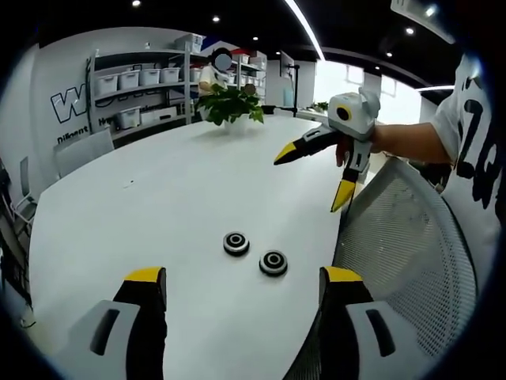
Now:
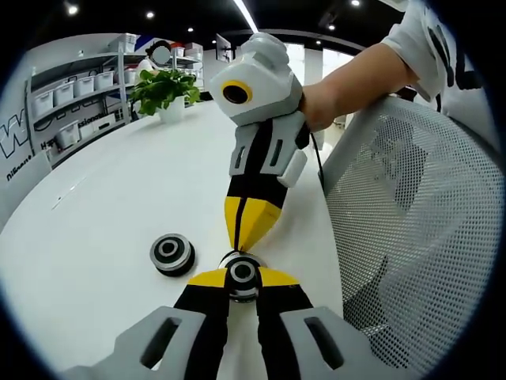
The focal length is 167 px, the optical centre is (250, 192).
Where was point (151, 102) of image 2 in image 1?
[219, 113]
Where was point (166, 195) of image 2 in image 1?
[233, 204]
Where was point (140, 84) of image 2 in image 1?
[211, 95]
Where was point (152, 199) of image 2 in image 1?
[223, 205]
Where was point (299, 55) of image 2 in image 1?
[359, 78]
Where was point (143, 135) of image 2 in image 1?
[210, 143]
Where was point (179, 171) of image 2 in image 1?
[243, 188]
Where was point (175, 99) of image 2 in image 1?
[241, 115]
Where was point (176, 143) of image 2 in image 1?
[241, 161]
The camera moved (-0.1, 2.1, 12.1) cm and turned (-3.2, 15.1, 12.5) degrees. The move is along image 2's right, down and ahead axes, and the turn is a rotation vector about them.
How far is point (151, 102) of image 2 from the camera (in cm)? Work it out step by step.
Match in image 1: (219, 113)
Lens distortion: too large to triangulate
Estimated depth ≈ 59.7 cm
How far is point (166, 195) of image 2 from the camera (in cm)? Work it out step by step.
Match in image 1: (233, 204)
Lens distortion: too large to triangulate
Estimated depth ≈ 23.5 cm
